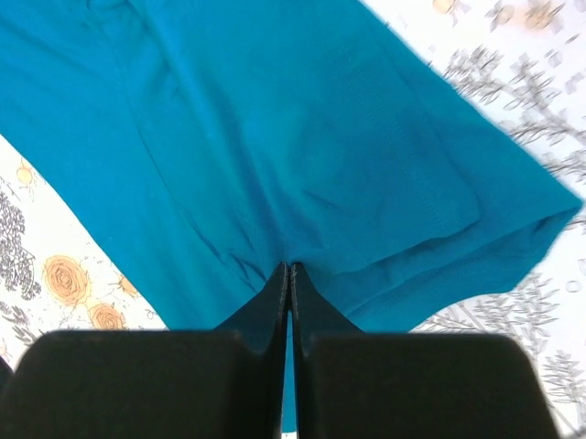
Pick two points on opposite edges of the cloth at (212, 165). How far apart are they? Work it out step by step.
Physical size ~ 28.9 cm
Edge pixels: (34, 165), (538, 165)
Size in pixels = 538 - 34 = 504 px
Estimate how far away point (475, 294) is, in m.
0.19
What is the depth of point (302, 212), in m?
0.18
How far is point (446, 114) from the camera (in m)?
0.17
